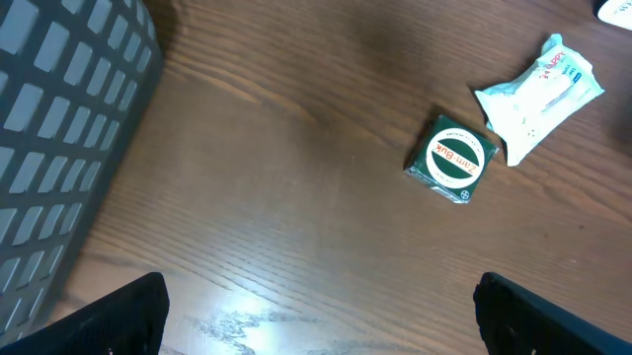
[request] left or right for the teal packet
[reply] Right.
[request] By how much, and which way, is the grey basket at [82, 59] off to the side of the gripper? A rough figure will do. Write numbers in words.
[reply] One hundred forty-five millimetres left.
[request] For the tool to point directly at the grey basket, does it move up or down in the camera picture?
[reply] Up.
